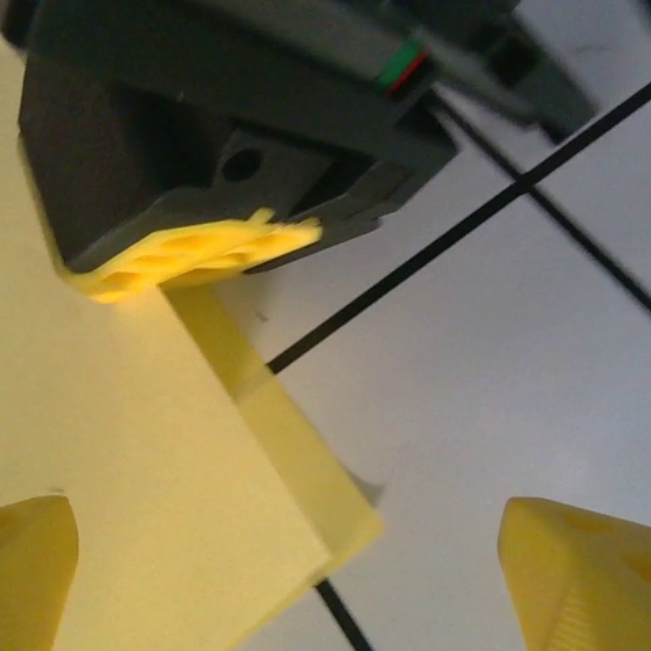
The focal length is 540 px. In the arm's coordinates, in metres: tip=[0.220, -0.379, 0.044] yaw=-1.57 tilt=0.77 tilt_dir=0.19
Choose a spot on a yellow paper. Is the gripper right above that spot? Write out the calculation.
Yellow paper: at (29, 389)
Where the gripper would land: (312, 514)
Error right in the image ≈ -0.082 m
Error up in the image ≈ 0.033 m
Image right, in the arm's axes = (cos(yaw), sin(yaw)) = (cos(-1.57), sin(-1.57)) = (0.001, -1.000)
Image up, in the arm's axes = (-sin(yaw), cos(yaw)) = (1.000, 0.001)
Move = error right * image right + error up * image up = -0.082 * (0.001, -1.000) + 0.033 * (1.000, 0.001) = (0.033, 0.082) m
Target = tip + move = (0.220, -0.379) + (0.033, 0.082) = (0.253, -0.297) m
Length of the move = sqrt(0.033^2 + 0.082^2) = 0.088 m
Lined up (within 0.02 m)? 0.088 >= 0.02, so no
